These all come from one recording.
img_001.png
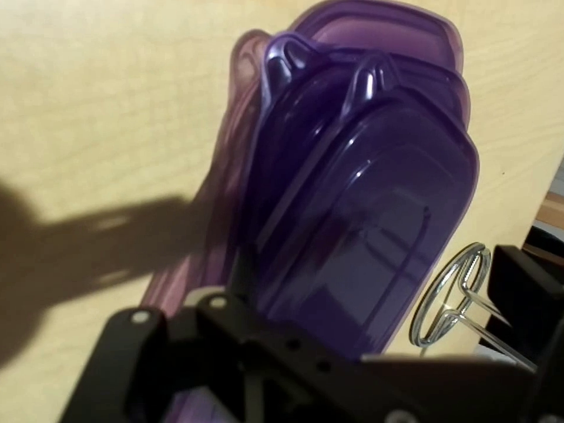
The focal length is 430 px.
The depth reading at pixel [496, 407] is 8.1 centimetres.
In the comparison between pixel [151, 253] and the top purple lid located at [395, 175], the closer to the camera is pixel [151, 253].
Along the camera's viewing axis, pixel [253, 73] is 18.0 centimetres out.
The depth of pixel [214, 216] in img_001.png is 20.1 centimetres.
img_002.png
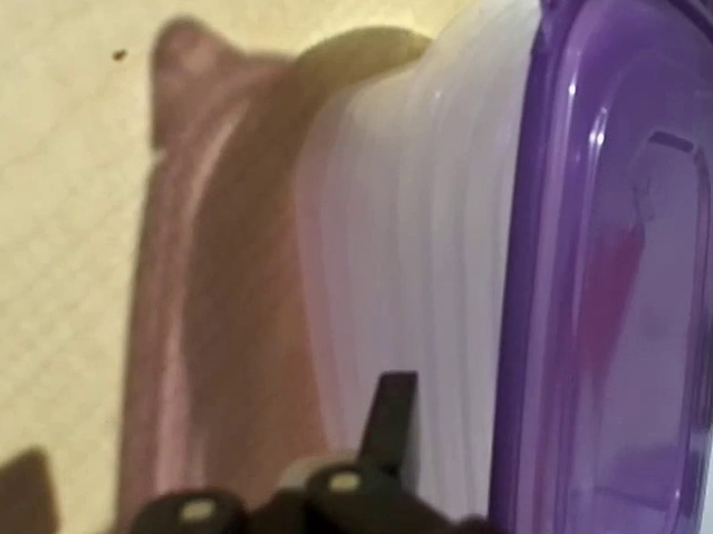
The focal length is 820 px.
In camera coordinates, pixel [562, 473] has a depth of 19.3 centimetres.
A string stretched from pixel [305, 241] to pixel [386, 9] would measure 8.9 centimetres.
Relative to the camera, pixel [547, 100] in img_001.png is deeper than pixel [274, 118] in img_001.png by 22.7 centimetres.
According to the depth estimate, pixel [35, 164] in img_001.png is 14.2 centimetres from the camera.
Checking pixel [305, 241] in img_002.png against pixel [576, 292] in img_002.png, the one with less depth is pixel [576, 292] in img_002.png.
